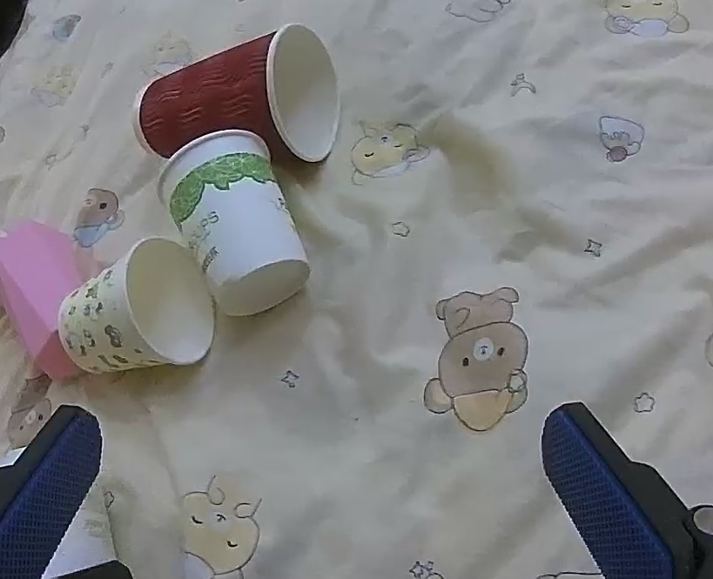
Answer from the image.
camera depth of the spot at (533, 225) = 26 cm
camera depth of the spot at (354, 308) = 28 cm
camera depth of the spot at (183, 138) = 32 cm
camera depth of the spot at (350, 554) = 21 cm
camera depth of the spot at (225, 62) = 30 cm
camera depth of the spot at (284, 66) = 29 cm
